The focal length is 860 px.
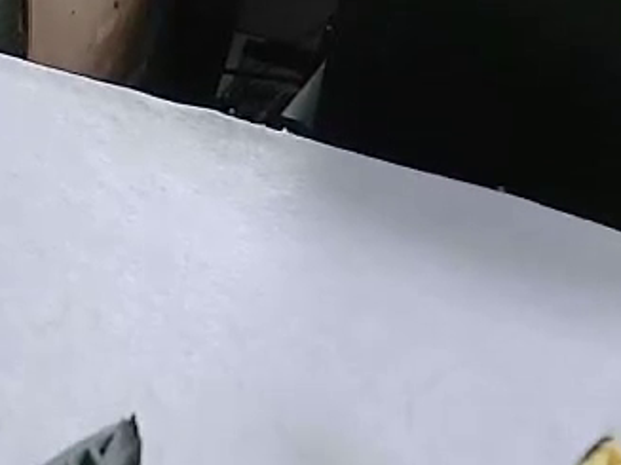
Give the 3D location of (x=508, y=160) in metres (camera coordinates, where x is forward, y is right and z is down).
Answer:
(0.655, 0.144, -0.053)

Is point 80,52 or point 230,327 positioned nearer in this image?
point 230,327

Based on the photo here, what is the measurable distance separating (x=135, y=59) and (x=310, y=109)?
31.21 inches

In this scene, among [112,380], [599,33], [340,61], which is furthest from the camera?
[340,61]

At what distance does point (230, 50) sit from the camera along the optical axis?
6.456ft

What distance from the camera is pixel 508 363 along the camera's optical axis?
377mm

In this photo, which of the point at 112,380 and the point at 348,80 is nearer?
the point at 112,380

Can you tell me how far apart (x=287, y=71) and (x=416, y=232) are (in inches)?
62.58

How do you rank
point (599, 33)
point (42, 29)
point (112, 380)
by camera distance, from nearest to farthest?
point (112, 380)
point (599, 33)
point (42, 29)

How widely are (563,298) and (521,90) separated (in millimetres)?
233

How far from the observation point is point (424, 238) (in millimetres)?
440

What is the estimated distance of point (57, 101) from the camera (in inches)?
18.43

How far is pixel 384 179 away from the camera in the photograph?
478 millimetres

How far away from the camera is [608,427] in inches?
14.21

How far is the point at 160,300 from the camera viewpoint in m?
0.36

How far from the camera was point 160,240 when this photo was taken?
39.1 centimetres

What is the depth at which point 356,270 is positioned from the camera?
1.332ft

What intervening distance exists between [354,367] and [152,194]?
13.7 centimetres

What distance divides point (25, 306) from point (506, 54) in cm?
39.2

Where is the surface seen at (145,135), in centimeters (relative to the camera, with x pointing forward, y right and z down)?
(46.0, -9.0, -5.3)

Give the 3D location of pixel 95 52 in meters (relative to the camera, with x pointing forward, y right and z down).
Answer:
(1.260, -0.320, -0.270)

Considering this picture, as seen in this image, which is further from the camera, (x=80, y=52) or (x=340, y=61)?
(x=80, y=52)

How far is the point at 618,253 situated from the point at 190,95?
4.902ft
